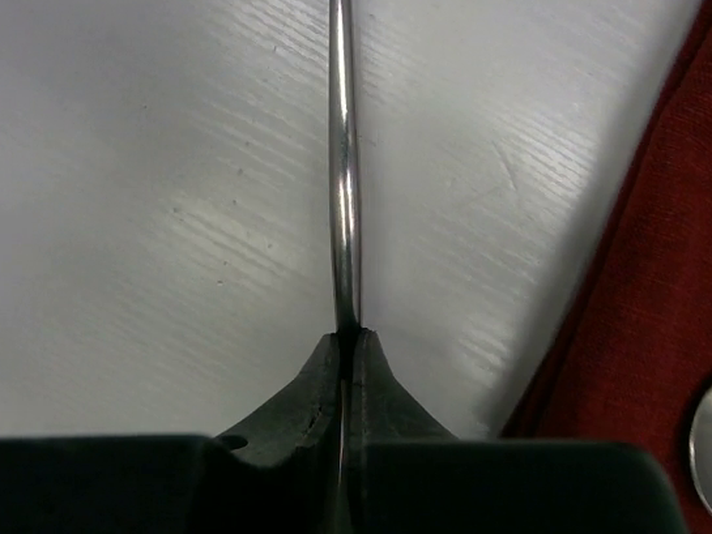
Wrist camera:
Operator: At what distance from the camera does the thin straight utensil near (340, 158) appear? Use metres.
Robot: 0.147 metres
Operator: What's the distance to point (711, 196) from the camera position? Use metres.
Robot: 0.129 metres
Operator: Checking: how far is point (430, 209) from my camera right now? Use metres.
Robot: 0.149 metres
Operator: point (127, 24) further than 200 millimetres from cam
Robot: no
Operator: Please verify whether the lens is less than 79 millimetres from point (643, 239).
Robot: no
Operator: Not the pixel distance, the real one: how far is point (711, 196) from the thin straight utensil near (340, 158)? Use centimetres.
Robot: 9.8 centimetres
